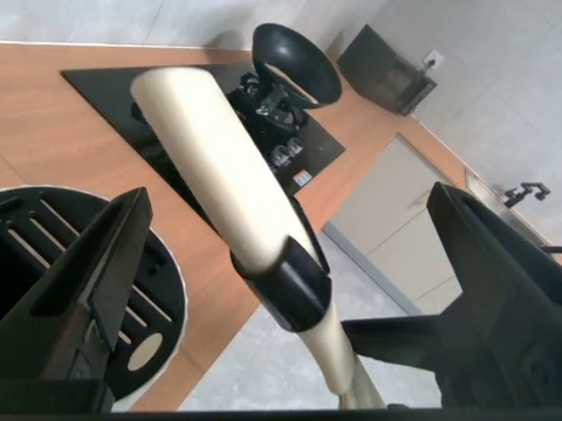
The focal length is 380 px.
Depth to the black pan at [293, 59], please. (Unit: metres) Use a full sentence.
The camera is separated from the black pan at [293, 59] by 1.03 m.
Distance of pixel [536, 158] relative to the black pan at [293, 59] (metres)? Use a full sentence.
The distance from the black pan at [293, 59] to pixel [536, 158] is 1.34 m.
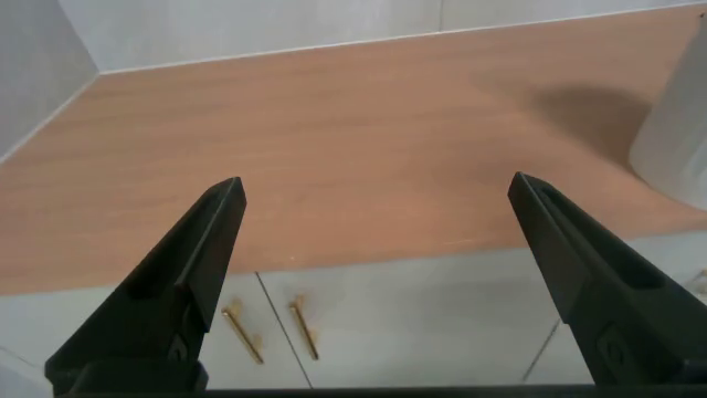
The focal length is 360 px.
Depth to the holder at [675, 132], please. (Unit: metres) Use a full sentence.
The camera is separated from the holder at [675, 132] by 0.36 m.
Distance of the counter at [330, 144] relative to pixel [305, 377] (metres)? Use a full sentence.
The distance from pixel [305, 377] to the counter at [330, 144] is 0.43 m.
